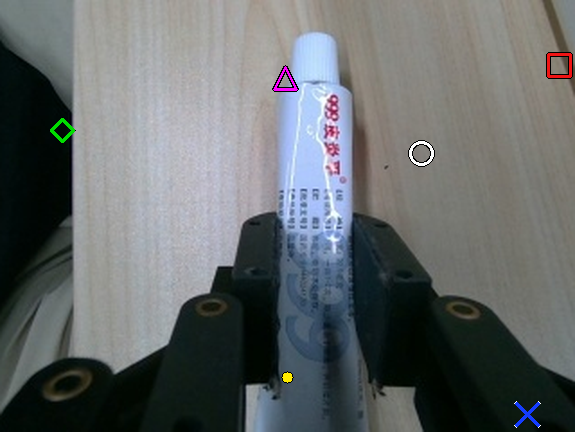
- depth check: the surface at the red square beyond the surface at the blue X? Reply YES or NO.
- YES
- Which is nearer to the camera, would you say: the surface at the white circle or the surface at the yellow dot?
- the surface at the yellow dot
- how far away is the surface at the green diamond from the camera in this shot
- 22.7 centimetres
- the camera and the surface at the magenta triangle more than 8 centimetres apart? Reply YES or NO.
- YES
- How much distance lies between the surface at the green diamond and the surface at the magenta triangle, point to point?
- 16.5 centimetres
